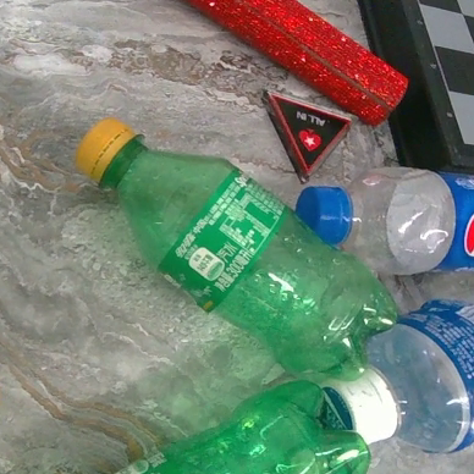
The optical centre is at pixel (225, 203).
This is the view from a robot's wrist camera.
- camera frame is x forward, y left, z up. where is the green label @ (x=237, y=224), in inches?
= (7.8, -0.2, -0.3)
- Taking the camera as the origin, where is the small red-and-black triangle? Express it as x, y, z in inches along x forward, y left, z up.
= (12.1, -2.1, 1.8)
